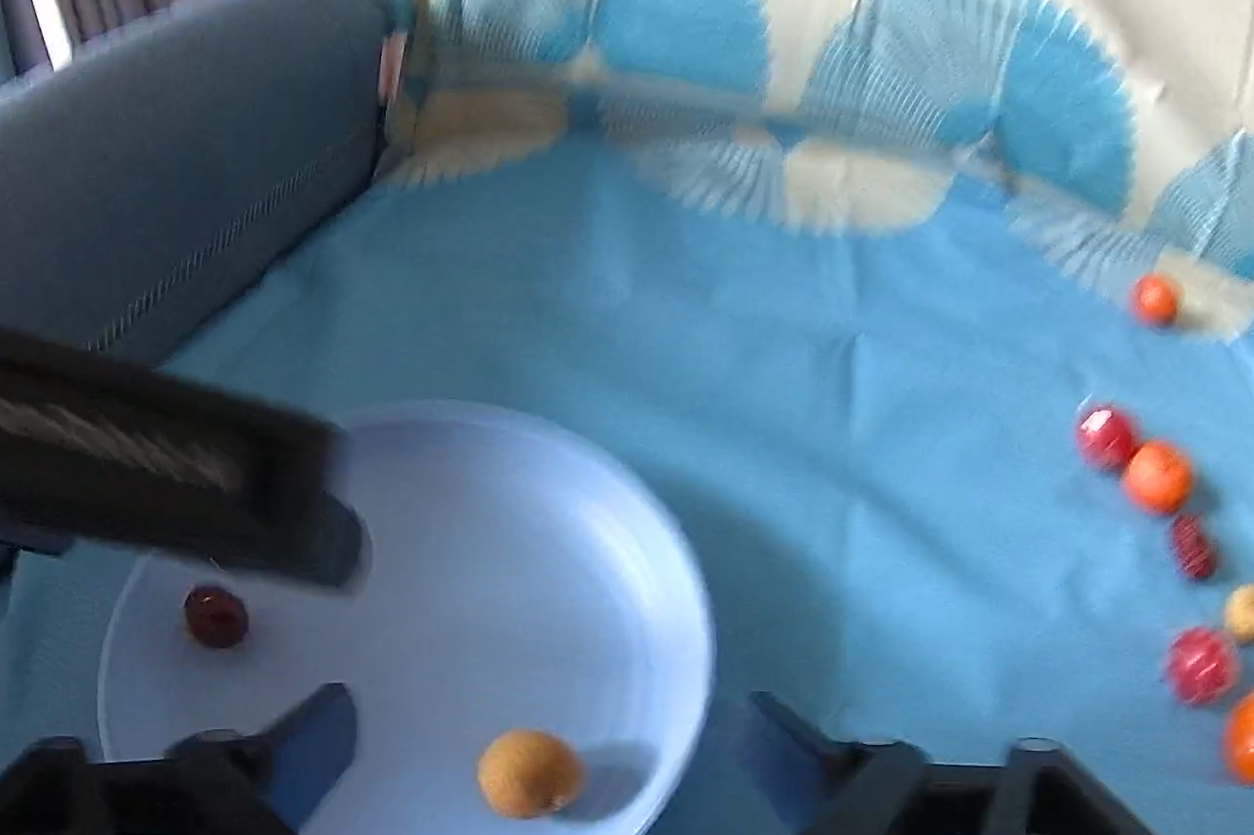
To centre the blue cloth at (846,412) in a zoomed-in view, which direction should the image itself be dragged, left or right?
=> left
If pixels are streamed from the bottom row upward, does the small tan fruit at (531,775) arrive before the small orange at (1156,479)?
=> yes
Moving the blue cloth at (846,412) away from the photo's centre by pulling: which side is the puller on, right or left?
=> right
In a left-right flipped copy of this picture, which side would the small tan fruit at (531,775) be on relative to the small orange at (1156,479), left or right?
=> right
